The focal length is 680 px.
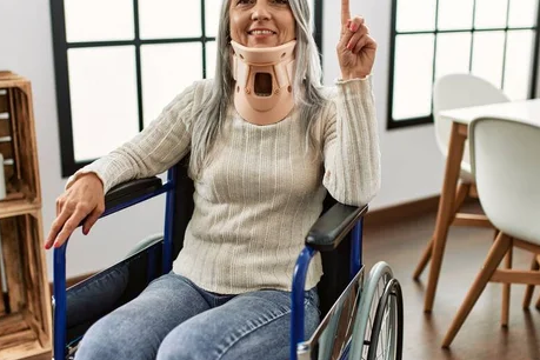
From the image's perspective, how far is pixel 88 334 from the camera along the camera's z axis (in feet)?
4.00

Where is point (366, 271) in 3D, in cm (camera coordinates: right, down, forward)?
(38, 36, 269)

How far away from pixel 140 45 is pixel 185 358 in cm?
157

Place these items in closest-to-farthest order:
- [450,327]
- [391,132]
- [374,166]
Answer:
1. [374,166]
2. [450,327]
3. [391,132]

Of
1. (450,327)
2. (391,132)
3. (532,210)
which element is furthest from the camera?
(391,132)

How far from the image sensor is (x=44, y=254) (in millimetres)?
2037

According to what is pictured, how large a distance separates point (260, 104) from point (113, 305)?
52 centimetres

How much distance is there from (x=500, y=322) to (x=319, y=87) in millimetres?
1278

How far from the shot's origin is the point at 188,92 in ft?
4.97

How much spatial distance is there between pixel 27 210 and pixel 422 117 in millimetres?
1998

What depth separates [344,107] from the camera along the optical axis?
4.20 ft

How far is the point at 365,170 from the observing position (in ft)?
4.25

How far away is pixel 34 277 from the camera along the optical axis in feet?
6.99

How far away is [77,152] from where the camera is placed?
2.41 m

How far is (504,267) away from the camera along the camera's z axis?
2.72m

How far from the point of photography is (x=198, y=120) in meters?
1.47

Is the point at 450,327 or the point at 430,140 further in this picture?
the point at 430,140

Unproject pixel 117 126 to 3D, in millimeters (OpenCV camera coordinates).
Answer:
(-563, -197, 2493)

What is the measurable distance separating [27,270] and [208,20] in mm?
1128

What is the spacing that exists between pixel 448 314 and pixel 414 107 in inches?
50.2

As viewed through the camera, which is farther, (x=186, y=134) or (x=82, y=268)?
(x=82, y=268)

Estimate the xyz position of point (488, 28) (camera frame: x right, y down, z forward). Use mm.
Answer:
(1138, -786, 3505)
